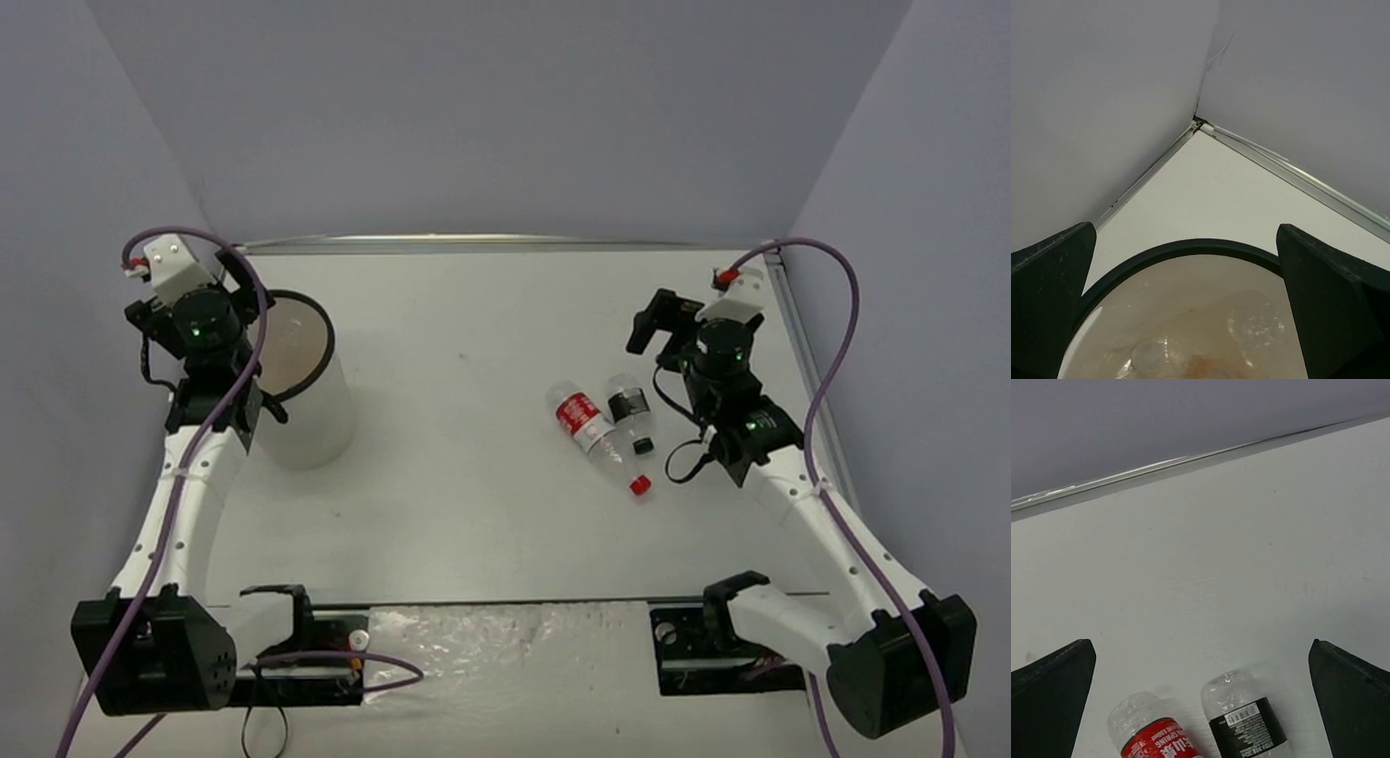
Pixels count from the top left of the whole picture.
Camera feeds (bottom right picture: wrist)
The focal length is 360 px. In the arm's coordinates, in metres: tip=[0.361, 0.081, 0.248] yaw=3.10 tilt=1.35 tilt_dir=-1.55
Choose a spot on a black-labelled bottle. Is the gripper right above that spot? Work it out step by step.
Black-labelled bottle: pixel (1246, 732)
Spot straight below the gripper: (1261, 720)
Error right in the picture ≈ -0.013 m
Error up in the picture ≈ -0.010 m
Picture right, in the arm's axes = (cos(yaw), sin(yaw)) = (cos(3.10), sin(3.10)) = (-0.999, 0.042)
Picture up, in the arm's axes = (-sin(yaw), cos(yaw)) = (-0.042, -0.999)
Move = error right × picture right + error up × picture up = -0.013 × (-0.999, 0.042) + (-0.010) × (-0.042, -0.999) = (0.013, 0.009) m
Target = tip + move = (0.361, 0.081) + (0.013, 0.009) = (0.374, 0.090) m
Distance to move = √(0.013² + 0.009²) = 0.016 m
Lined up (within 0.02 m)? 0.016 < 0.02, so yes
